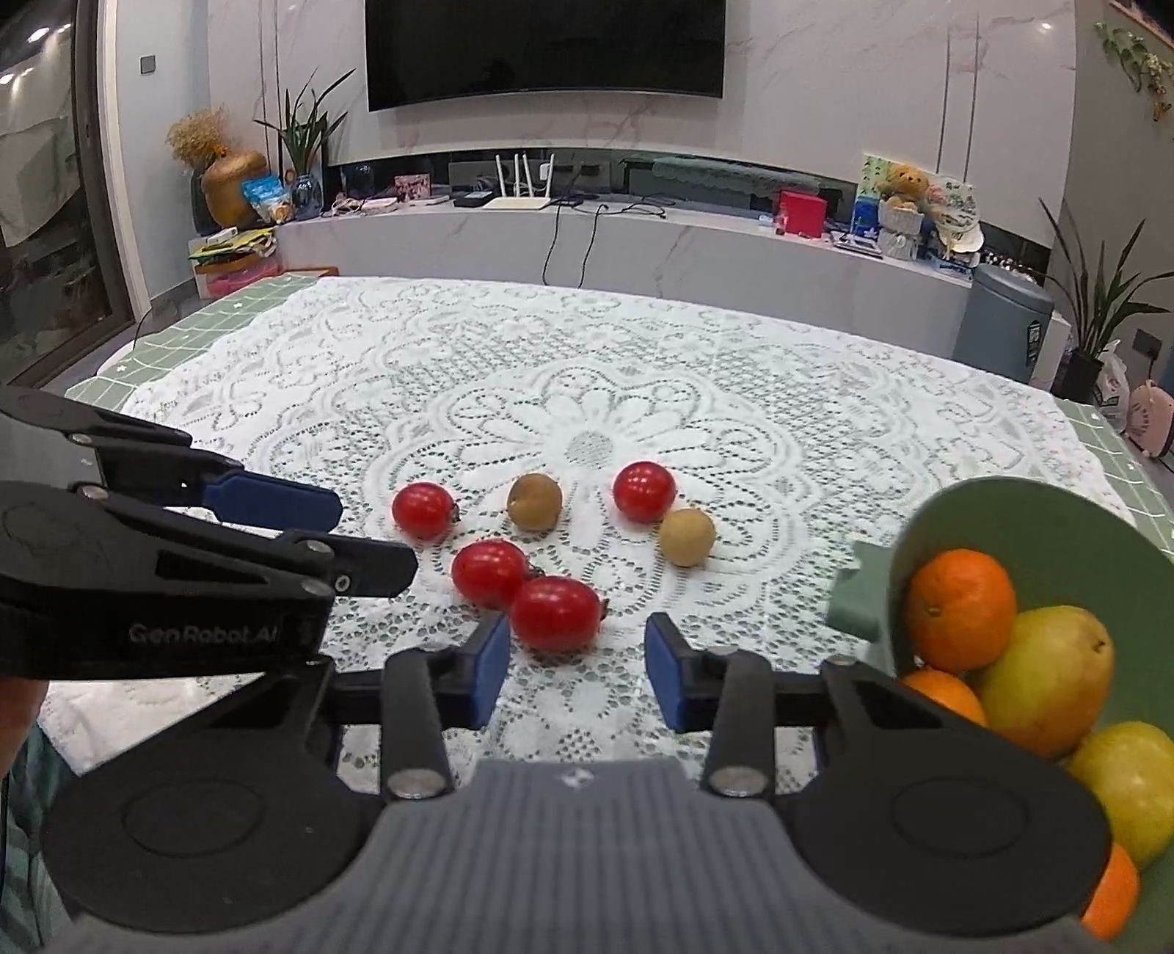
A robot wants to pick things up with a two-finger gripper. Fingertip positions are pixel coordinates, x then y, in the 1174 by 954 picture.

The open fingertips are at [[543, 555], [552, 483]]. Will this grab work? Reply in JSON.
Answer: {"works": true}

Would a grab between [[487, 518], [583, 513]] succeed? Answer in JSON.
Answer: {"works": true}

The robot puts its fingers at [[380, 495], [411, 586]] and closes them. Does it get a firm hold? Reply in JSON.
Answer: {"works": false, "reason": "slips"}

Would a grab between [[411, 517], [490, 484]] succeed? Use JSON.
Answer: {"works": false, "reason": "finger_hits_object"}

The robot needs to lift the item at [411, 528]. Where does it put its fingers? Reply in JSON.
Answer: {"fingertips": [[375, 535], [480, 511]]}

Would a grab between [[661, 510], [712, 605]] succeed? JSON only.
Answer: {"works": false, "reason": "blocked"}

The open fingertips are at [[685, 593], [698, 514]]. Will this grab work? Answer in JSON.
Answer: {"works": true}

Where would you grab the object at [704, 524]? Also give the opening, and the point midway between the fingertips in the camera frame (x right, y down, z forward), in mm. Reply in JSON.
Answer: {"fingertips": [[635, 550], [729, 548]], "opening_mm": 44, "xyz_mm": [49, 26, 251]}

